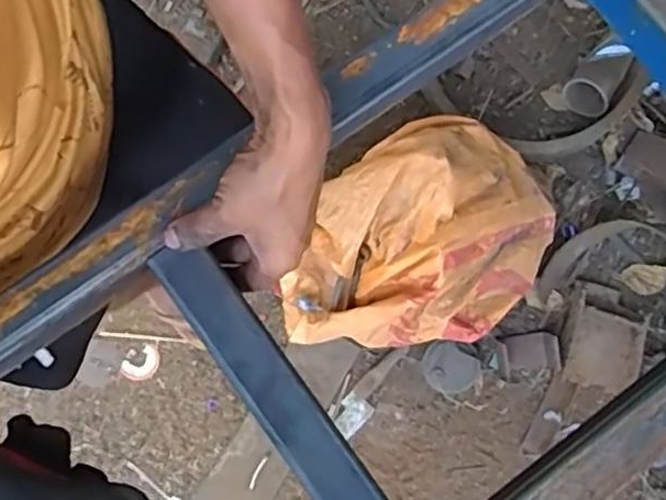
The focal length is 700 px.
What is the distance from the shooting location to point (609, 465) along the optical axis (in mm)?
456

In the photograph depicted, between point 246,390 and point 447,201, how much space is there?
2.292ft

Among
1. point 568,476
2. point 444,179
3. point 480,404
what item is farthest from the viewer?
point 480,404

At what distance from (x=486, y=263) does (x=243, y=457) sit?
1.868ft

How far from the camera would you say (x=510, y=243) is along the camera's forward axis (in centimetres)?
116.4

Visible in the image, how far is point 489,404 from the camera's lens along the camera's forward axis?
4.261 ft

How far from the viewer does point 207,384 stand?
4.346ft

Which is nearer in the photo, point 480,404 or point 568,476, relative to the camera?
point 568,476

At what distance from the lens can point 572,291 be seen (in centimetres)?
132.1

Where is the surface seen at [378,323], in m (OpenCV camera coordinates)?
(0.078, 0.125, 1.188)

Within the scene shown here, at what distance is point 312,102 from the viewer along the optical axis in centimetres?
41.1

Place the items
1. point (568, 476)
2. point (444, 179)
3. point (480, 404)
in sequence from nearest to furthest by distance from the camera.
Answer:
point (568, 476), point (444, 179), point (480, 404)

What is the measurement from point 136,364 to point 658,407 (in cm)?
104.2

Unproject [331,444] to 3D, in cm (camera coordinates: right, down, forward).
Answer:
(-0.1, 12.8, 45.9)

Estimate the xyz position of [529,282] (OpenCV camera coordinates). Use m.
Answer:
(0.337, 0.057, 1.195)

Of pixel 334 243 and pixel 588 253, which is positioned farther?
pixel 588 253

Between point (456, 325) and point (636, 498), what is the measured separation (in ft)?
1.607

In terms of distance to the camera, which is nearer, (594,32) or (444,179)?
(444,179)

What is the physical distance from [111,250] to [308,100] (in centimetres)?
17.3

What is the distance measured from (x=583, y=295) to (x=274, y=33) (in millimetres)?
1065

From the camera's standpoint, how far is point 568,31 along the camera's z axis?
4.668ft

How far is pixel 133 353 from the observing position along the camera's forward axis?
132.4 cm

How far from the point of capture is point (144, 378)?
1.316 m
